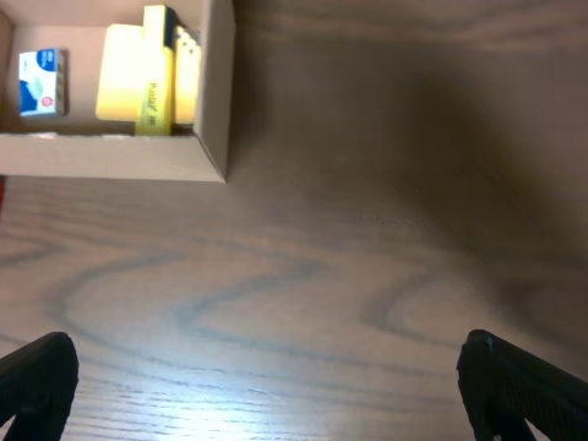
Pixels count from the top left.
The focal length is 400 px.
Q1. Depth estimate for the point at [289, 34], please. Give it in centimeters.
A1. Roughly 32.0 centimeters.

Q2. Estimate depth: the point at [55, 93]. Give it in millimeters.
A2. Roughly 290 millimeters.

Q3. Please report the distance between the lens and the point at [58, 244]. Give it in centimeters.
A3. 28.7 centimeters from the camera.

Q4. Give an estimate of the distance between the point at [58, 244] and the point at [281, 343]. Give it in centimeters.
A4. Roughly 18.3 centimeters in a straight line.

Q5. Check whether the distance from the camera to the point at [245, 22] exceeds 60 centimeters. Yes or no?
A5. no

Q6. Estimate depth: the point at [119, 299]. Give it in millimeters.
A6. Around 283 millimeters.

